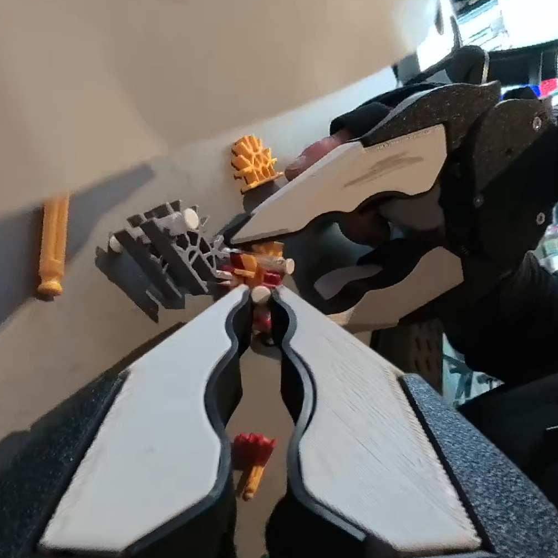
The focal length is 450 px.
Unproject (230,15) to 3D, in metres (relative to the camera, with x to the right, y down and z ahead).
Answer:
(-0.006, -0.032, 0.061)

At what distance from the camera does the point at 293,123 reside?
0.298 metres

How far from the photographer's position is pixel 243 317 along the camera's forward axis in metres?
0.120

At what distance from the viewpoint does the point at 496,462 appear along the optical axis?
2.86 inches

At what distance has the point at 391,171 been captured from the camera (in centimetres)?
19.1

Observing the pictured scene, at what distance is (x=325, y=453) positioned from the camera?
0.074m

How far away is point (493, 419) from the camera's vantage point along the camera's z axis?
0.350 m

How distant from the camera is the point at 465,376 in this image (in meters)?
2.137

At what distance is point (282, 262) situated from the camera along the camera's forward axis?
183 mm

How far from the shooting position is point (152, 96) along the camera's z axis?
60 millimetres
